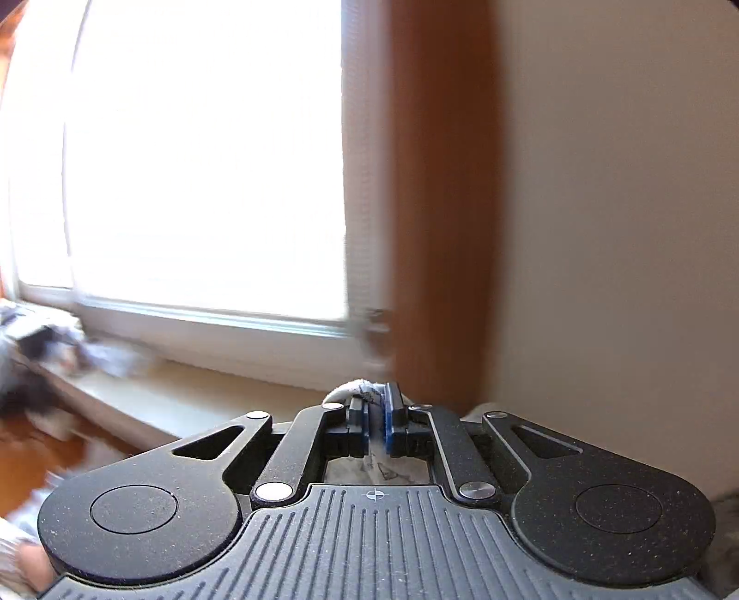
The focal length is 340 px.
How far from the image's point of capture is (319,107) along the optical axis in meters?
0.33

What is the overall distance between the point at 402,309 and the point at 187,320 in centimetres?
33.6

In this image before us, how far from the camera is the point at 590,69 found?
16.1 cm

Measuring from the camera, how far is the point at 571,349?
0.22 meters

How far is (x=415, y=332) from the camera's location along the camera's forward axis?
0.24m

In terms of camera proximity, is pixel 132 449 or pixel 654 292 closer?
pixel 654 292

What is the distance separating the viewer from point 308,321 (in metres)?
0.40

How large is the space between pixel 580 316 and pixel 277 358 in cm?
32.6

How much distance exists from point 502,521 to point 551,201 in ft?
0.69

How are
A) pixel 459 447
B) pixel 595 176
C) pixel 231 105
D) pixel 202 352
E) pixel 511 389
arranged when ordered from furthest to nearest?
pixel 202 352, pixel 231 105, pixel 511 389, pixel 595 176, pixel 459 447

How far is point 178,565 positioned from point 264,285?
16.36 inches

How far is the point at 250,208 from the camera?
15.97 inches

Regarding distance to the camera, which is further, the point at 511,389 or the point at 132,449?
the point at 132,449

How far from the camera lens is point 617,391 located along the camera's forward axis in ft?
0.71

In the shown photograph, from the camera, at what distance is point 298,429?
0.266ft

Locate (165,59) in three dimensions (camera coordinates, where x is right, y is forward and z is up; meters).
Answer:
(-0.298, 0.341, 0.371)

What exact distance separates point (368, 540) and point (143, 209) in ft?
1.88

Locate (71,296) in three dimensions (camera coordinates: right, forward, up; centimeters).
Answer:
(-60.2, 51.4, 3.4)

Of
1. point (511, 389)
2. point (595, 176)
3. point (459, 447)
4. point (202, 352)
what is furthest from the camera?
point (202, 352)

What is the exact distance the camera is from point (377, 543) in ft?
0.15

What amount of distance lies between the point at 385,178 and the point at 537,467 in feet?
0.69

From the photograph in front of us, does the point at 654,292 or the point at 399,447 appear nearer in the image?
the point at 399,447

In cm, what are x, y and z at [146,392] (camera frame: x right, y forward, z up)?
(-29.1, 37.9, -10.2)
